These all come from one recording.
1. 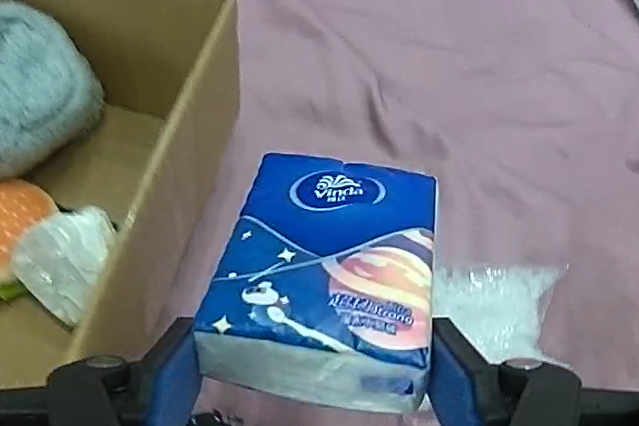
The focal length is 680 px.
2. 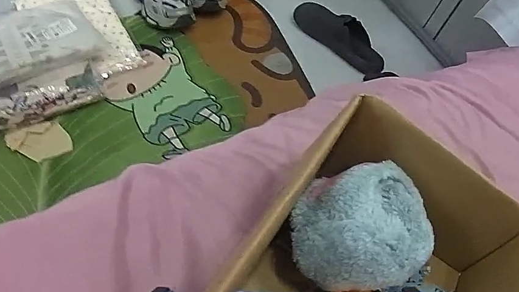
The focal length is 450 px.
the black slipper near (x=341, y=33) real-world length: 28.4cm
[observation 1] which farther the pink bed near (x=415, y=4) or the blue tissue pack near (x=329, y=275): the pink bed
